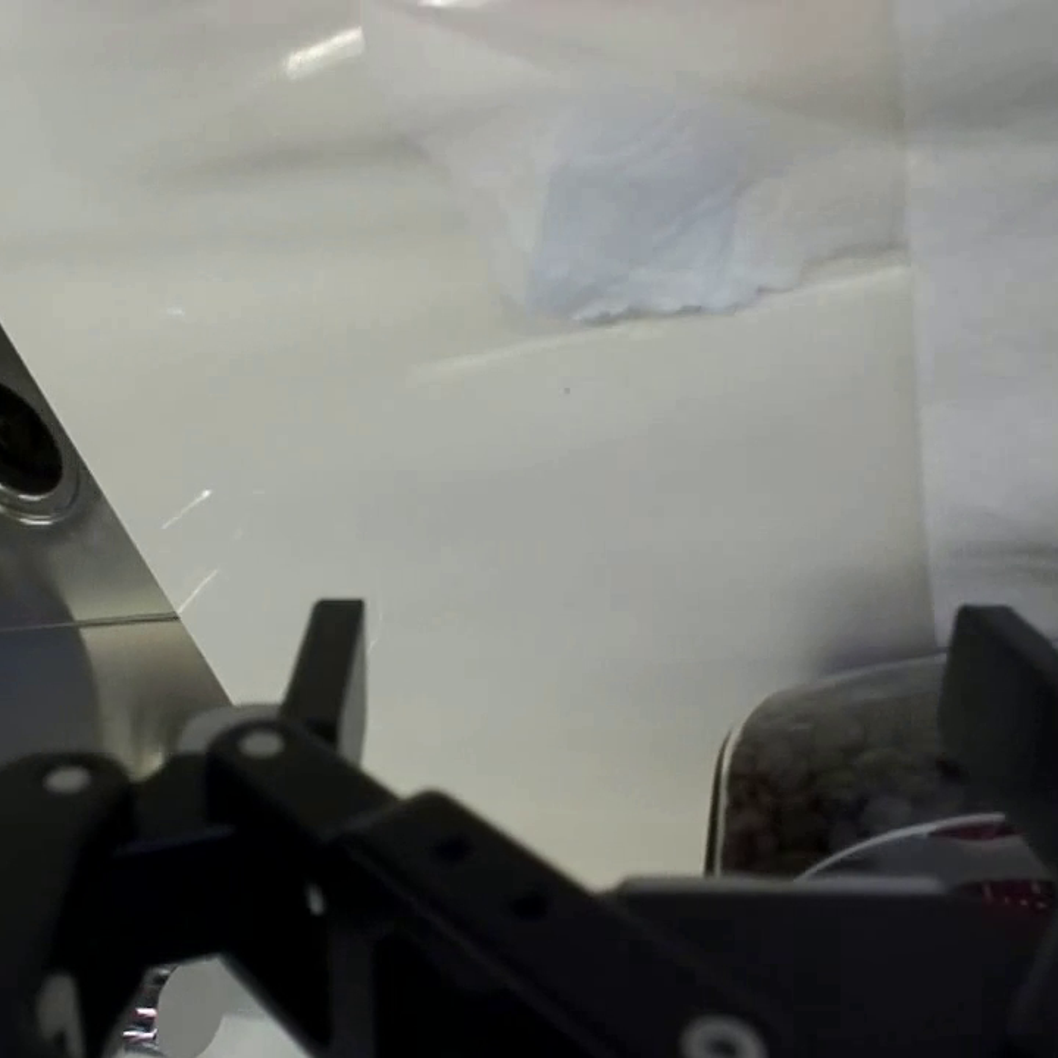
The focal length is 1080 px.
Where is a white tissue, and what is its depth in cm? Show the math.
Location: (672, 174)
Edges: (437, 160), (901, 160)
Size in the image = 901 − 437 = 464 px
True size ≈ 10.3 cm
Depth = focal length × true size / size in the image = 1080 × 10.3 / 464 = 24.0 cm
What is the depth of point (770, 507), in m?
0.280
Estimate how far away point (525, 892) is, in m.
0.086
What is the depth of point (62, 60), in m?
0.283
